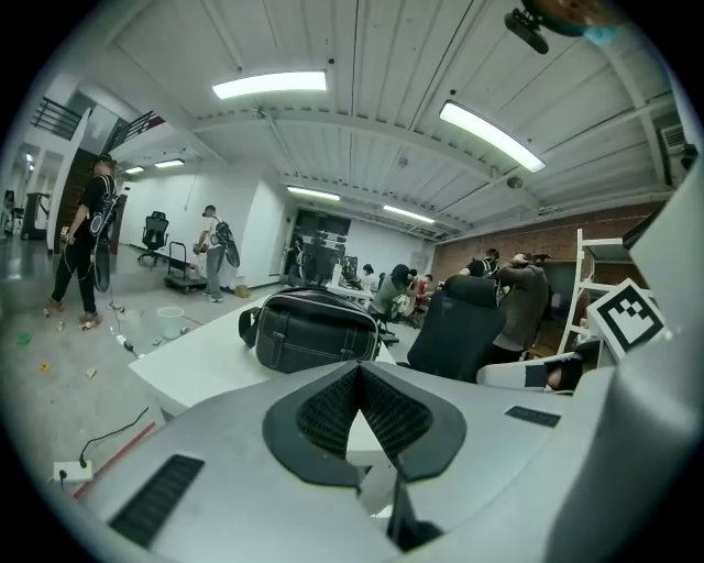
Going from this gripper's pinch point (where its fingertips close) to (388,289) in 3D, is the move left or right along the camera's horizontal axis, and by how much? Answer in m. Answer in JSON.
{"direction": "right", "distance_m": 0.471}

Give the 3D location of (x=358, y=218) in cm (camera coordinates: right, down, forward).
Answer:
(7.6, -184.6, 470.8)

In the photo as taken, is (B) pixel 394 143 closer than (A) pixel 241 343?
No

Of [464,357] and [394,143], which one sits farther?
[394,143]

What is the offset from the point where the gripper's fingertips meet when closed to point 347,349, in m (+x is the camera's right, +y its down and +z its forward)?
(-0.025, 0.081, 0.203)

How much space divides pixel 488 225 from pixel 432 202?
1.390m

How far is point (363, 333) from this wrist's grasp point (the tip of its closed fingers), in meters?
0.221

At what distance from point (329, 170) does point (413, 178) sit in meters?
1.709

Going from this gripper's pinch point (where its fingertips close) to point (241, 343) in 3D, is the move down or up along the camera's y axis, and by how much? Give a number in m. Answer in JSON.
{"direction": "down", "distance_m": 0.117}

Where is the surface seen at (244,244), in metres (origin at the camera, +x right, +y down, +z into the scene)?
(-2.204, -0.723, 2.915)

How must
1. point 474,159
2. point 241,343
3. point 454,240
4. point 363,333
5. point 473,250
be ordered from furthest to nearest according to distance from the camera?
1. point 454,240
2. point 473,250
3. point 474,159
4. point 241,343
5. point 363,333

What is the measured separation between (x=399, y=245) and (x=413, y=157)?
3.035m

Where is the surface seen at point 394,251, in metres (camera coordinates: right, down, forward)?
(1.202, -0.918, 5.018)

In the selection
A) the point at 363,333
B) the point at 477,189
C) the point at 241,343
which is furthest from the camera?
the point at 477,189

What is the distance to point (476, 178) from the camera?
203.1cm

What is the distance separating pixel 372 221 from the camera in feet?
15.569

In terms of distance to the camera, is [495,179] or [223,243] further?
[223,243]

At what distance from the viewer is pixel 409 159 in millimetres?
2199

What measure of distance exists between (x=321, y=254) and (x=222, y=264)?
2.771 m

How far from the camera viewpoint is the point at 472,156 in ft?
5.382

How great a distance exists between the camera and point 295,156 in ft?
8.919

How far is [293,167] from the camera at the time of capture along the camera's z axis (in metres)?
3.094

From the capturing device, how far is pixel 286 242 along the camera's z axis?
15.738 ft

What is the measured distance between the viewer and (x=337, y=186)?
3560 mm

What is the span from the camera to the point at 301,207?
15.528ft

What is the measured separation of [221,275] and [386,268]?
4307 mm

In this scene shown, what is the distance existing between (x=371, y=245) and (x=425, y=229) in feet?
5.491
